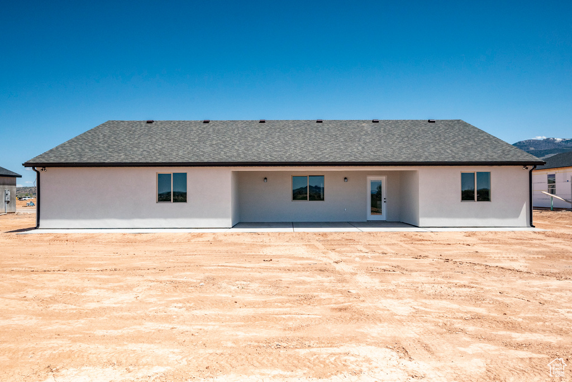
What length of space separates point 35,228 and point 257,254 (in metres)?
10.9

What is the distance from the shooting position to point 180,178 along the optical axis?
12.9 meters

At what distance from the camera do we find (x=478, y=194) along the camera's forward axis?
12.8m

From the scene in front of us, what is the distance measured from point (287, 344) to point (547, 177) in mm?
28556

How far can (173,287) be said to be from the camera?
5.47 metres

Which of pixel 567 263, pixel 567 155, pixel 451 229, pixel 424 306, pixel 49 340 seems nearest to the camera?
pixel 49 340

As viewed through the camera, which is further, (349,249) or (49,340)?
(349,249)

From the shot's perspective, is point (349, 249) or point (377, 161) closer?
point (349, 249)

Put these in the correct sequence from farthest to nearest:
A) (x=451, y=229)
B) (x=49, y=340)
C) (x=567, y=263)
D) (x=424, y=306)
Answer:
(x=451, y=229)
(x=567, y=263)
(x=424, y=306)
(x=49, y=340)

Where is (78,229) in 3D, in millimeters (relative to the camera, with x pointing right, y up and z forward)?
(-8301, -1553, 12648)

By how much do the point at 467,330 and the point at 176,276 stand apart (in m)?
4.94

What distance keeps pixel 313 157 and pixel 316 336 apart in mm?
9952

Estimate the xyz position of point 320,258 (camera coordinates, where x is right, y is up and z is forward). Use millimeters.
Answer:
(862, -1661, 7805)

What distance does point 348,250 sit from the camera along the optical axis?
8734 millimetres

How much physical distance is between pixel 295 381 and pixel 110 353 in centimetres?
192

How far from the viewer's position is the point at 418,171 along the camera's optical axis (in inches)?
506

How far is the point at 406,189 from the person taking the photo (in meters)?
14.2

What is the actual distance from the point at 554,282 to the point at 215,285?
600cm

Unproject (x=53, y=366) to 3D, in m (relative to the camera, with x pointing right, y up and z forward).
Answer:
(-2.15, -1.63, 2.93)

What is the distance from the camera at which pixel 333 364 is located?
2979 millimetres

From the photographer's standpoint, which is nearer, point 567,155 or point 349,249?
point 349,249

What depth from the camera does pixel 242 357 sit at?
3129 mm

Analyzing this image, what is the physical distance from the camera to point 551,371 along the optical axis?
9.29 ft
